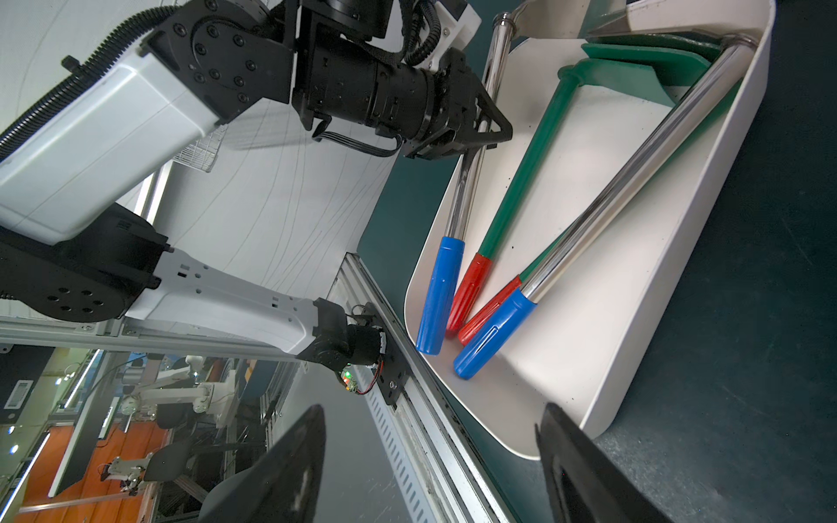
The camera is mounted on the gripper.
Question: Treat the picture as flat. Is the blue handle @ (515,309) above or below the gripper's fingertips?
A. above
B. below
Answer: A. above

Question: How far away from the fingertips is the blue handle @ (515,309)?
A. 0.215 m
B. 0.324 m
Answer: A. 0.215 m

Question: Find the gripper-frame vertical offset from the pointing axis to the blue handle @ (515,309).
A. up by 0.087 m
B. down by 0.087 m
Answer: B. down by 0.087 m

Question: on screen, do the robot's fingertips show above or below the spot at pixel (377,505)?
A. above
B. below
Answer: A. above

